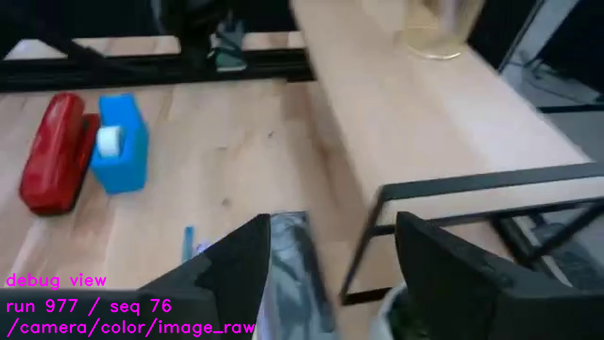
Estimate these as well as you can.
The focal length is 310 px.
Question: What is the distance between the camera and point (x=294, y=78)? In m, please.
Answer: 0.575

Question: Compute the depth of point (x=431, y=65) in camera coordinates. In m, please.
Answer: 0.335

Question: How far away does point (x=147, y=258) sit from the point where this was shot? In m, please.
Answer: 0.329

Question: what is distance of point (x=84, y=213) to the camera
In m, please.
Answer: 0.361

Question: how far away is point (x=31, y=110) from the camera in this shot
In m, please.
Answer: 0.482

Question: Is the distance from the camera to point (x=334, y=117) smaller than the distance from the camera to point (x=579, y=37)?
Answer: Yes.

